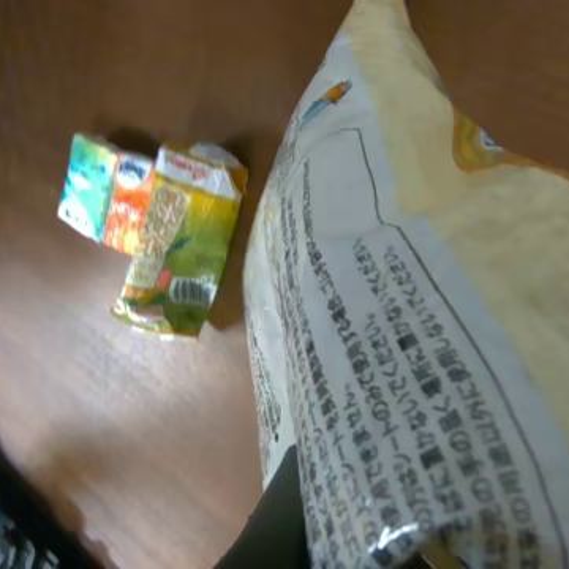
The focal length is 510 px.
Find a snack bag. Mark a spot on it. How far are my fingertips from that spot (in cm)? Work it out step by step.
Where the fingertips would meet: at (321, 470), depth ~ 9.5 cm
Snack bag: at (171, 285), depth ~ 35.1 cm
Forward = object depth - fingertip depth = 35.1 - 9.5 = 25.6 cm
Right of the fingertips ~ -10.3 cm
Down from the fingertips ~ -3.3 cm
Distance = sqrt(forward**2 + right**2 + down**2) = sqrt(25.6**2 + (-10.3)**2 + (-3.3)**2) = 27.8 cm
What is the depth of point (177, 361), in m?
0.41
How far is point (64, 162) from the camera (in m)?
0.47
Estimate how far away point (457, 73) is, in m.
0.29
